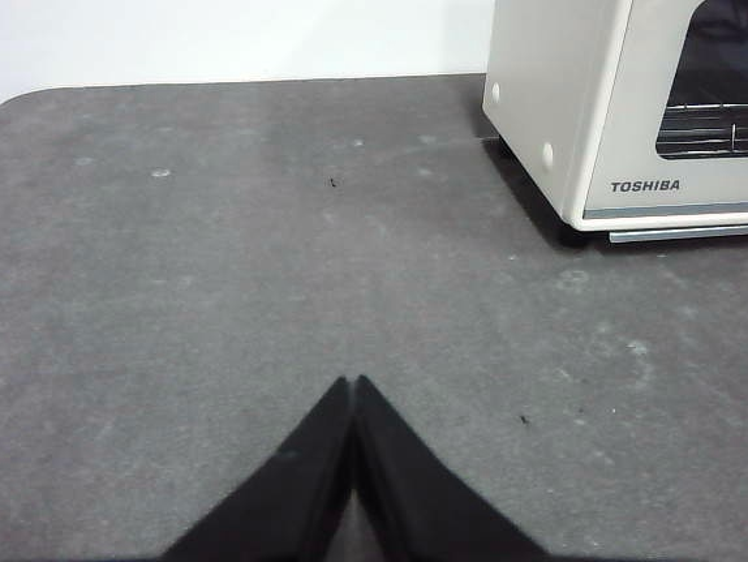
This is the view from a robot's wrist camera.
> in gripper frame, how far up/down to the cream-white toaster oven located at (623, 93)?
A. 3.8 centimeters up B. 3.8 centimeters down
A
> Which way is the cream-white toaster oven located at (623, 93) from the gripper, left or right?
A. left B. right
B
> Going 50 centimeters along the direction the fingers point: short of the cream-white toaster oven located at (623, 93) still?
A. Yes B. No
B
